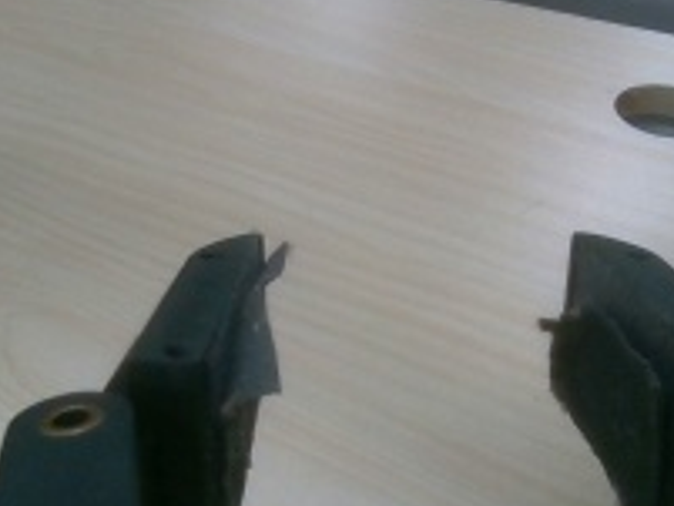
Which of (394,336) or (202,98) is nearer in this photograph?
(394,336)

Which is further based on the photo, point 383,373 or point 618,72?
point 618,72

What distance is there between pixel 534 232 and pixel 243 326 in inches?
9.04

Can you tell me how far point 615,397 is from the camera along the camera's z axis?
0.08 metres

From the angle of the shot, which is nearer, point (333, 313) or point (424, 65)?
point (333, 313)

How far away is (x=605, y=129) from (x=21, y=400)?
27.7 cm

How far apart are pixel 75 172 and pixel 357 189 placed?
0.438 ft

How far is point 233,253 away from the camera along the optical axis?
9.5 centimetres

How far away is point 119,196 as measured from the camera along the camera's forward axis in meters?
0.33

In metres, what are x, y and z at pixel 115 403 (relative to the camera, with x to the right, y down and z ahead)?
(-0.021, 0.014, 0.069)

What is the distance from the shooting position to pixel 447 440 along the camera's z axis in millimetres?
228

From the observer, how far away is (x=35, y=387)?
25.2 cm

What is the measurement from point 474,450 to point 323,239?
4.38 inches

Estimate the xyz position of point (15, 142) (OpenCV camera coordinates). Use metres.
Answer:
(-0.160, -0.055, 0.365)

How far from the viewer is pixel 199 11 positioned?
1.525 feet

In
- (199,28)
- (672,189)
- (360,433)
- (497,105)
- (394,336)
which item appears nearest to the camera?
(360,433)

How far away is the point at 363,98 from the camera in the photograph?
0.38m

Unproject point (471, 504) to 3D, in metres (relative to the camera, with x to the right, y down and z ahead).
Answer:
(0.039, 0.073, 0.211)

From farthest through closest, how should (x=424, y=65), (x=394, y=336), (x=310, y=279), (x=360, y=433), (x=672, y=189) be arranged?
(x=424, y=65), (x=672, y=189), (x=310, y=279), (x=394, y=336), (x=360, y=433)

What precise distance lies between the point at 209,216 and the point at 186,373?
24.9 centimetres

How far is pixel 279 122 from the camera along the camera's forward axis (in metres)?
0.36

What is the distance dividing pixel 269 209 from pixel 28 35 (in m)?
0.24

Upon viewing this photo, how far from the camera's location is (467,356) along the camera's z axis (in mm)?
251
